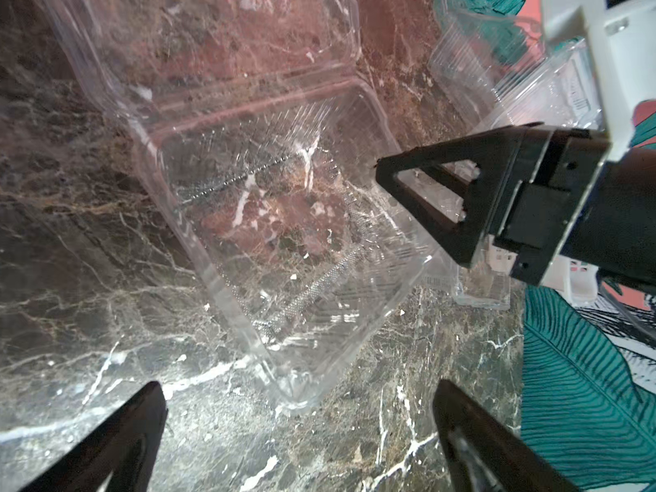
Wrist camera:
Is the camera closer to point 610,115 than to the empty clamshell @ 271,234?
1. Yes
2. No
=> 1
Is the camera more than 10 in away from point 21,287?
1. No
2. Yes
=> 1
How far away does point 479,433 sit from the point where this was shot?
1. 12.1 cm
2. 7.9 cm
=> 2
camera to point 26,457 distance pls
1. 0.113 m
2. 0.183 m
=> 1
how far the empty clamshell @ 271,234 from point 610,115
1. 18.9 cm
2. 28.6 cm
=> 1
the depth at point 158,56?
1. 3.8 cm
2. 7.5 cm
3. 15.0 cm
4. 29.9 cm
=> 3
